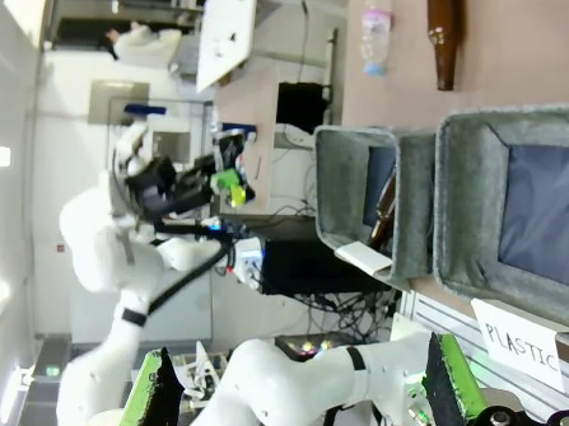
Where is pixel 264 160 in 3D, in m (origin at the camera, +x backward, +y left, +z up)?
(-1.874, 0.082, 0.212)

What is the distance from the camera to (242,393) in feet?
2.447

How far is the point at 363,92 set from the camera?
924 mm

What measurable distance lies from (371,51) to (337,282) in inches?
47.34

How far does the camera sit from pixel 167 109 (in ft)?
16.827

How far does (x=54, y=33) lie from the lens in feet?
15.457

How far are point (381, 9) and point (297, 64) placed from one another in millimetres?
2356

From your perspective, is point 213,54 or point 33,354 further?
point 33,354

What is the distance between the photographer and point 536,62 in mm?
506

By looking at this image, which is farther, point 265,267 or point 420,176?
point 265,267

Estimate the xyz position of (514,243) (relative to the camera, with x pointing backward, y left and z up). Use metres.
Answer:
(-0.536, -0.290, -0.035)

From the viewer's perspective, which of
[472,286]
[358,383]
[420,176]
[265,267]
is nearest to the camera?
[472,286]

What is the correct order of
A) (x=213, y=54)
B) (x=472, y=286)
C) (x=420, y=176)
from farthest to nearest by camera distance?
(x=213, y=54)
(x=420, y=176)
(x=472, y=286)

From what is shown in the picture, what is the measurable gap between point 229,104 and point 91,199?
1502mm

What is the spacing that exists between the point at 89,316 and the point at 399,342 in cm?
499.3

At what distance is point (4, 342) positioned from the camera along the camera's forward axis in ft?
11.626

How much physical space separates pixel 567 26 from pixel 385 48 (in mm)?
404

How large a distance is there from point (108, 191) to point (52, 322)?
5.185 m

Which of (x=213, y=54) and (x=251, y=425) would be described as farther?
(x=213, y=54)

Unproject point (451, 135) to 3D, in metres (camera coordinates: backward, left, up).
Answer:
(-0.545, -0.205, 0.098)

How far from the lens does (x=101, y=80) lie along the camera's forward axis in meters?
4.957

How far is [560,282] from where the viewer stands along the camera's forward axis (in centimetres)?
46.6

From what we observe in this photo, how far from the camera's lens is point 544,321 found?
41.6 cm
